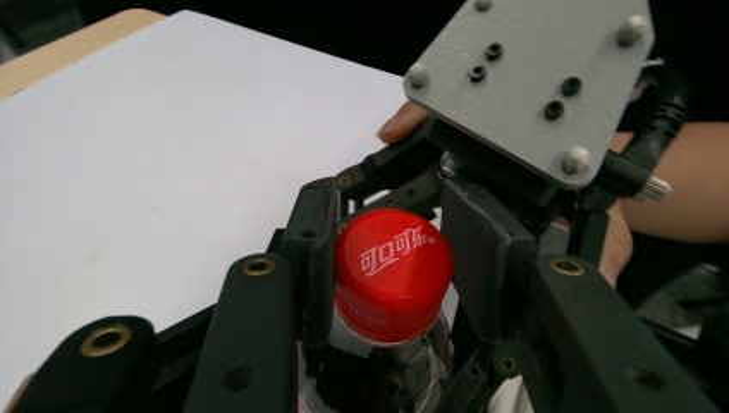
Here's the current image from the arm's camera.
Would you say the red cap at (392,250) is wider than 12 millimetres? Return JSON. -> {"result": true}
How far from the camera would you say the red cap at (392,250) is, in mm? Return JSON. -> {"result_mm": 94}
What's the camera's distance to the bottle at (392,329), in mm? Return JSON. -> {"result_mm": 93}
